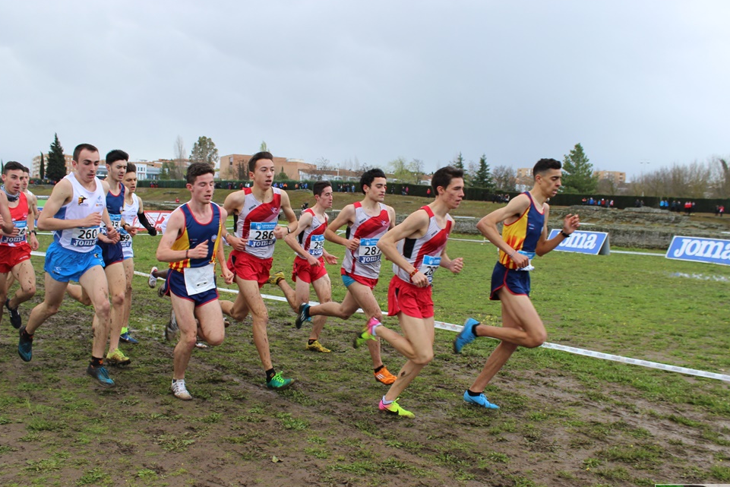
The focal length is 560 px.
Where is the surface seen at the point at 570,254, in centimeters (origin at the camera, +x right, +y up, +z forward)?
(866, -46, 2382)

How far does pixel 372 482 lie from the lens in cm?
407

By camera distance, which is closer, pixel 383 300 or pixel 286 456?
pixel 286 456

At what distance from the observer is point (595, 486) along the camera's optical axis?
4.17 m

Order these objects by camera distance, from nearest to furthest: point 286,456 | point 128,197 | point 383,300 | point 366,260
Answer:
point 286,456, point 366,260, point 128,197, point 383,300

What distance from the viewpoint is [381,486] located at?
401cm

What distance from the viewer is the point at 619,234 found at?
28.9 m

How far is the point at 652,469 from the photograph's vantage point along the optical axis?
4.49 metres

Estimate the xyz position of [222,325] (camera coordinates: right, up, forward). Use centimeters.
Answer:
(-145, -83, 568)

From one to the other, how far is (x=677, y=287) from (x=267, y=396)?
1312 centimetres

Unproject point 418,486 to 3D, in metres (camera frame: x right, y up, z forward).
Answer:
(0.39, -1.77, 4.05)

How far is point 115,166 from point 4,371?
2715mm

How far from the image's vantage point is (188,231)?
5.65 m

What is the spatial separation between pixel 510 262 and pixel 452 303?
5.89m

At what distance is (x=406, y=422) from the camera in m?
5.29

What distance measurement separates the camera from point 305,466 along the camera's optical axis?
4276mm

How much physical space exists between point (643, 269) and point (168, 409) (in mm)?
17924

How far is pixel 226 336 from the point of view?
831 cm

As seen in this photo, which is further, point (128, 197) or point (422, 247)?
point (128, 197)

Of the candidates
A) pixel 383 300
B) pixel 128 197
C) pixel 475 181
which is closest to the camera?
pixel 128 197

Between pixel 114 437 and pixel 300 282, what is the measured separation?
3.76m

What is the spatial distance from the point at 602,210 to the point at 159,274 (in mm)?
41785
